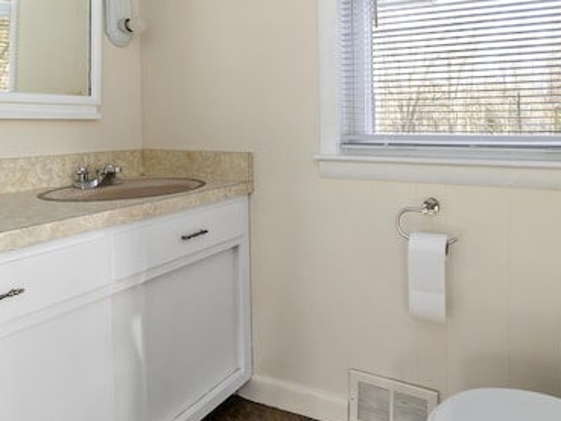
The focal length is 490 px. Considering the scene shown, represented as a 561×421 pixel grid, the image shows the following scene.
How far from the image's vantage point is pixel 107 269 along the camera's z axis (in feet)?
4.33

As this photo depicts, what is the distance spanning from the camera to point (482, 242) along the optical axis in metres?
1.40

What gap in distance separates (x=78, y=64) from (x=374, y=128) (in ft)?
3.53

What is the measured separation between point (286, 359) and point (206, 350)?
12.5 inches

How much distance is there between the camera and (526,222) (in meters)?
1.32

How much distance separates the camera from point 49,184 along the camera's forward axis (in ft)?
5.91

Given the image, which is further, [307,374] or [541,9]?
[307,374]

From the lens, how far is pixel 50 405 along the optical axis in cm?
123

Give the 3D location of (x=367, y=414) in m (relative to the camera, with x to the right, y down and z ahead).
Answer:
(0.30, 0.69, 1.67)

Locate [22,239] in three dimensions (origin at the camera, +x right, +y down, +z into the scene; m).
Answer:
(-0.54, 0.06, 1.12)

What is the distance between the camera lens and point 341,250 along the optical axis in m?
1.67

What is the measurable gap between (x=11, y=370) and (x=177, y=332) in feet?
1.65

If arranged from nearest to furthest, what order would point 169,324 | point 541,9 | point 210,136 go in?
point 541,9 < point 169,324 < point 210,136

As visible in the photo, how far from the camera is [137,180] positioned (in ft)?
6.45

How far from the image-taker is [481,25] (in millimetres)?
1358

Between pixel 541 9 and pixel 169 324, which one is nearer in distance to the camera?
pixel 541 9

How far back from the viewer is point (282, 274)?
5.95ft

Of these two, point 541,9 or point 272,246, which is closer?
point 541,9

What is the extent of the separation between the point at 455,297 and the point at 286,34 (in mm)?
1051

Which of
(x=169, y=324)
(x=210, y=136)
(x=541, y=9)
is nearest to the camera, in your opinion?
(x=541, y=9)

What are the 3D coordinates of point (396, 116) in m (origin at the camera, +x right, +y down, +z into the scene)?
(0.38, -0.31, 1.56)

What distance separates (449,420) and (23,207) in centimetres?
118

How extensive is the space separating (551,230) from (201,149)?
4.22 feet
